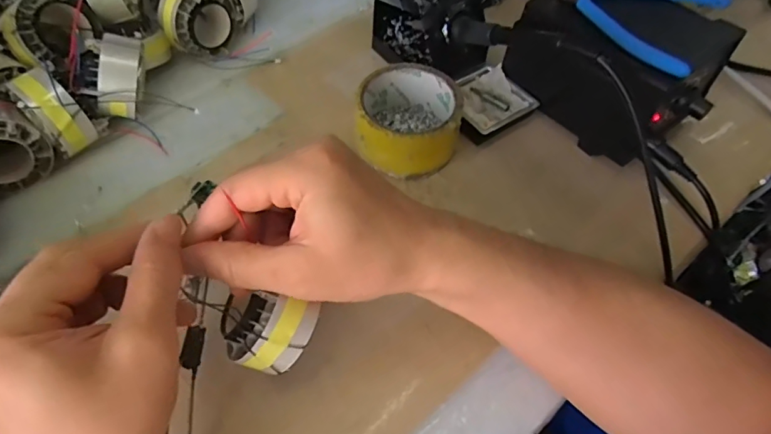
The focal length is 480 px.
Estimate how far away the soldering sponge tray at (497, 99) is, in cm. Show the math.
Edges: (461, 132), (527, 92)
True span ≈ 6.9 cm
Span in the image = √((527 − 461)² + (132 − 92)²) = 77 px
Distance from the camera = focal length × true span ÷ span in the image = 480 × 6.9 ÷ 77 = 43.0 cm
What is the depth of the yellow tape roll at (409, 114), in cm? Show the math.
Edges: (409, 63), (409, 177)
True span ≈ 9.5 cm
Span in the image = 177 − 63 = 114 px
Distance from the camera = focal length × true span ÷ span in the image = 480 × 9.5 ÷ 114 = 40.0 cm
